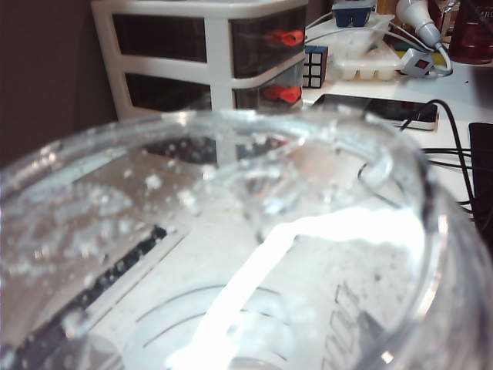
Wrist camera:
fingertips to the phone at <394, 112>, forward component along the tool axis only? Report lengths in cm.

That'd be 39.5 cm.

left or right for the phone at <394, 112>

Pretty sure it's right.

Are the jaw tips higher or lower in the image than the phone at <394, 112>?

The jaw tips are lower in the image.

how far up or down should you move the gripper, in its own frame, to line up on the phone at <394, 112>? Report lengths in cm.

Shift 6.2 cm down.

